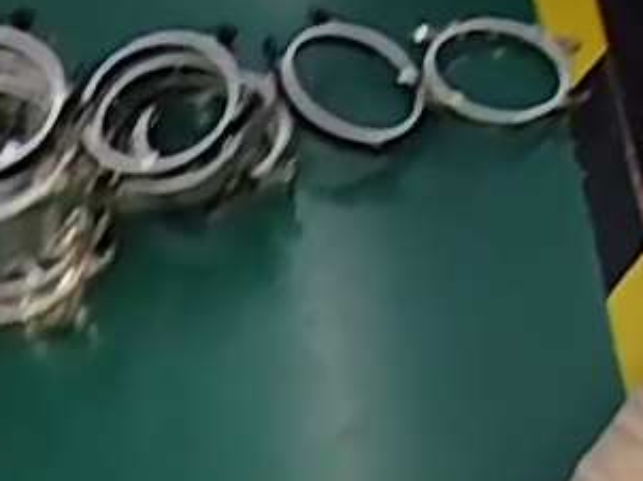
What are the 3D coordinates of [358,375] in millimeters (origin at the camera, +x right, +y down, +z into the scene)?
(12, 44, 455)

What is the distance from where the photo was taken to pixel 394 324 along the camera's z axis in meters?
0.447

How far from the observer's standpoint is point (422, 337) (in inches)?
17.66

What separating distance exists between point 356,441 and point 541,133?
0.122 m

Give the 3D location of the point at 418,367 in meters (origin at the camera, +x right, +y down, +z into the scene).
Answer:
(0.032, 0.041, 0.453)

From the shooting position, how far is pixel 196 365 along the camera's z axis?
44.8 centimetres

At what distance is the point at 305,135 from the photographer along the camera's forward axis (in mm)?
420

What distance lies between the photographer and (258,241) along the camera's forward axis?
43.3cm

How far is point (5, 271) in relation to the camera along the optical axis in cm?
38.7

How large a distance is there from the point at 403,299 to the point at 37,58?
0.470ft

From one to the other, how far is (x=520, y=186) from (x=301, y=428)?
111 millimetres

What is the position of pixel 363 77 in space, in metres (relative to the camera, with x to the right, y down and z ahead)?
(0.013, -0.051, 0.439)

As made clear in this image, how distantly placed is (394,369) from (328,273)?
4.1 centimetres

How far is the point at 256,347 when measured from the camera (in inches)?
17.68

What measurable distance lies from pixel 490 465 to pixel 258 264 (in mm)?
107

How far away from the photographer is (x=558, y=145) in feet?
1.398

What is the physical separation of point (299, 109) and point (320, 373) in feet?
0.297

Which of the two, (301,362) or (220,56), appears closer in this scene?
(220,56)

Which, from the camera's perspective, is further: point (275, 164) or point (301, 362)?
point (301, 362)

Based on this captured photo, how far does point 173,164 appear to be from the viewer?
385 mm
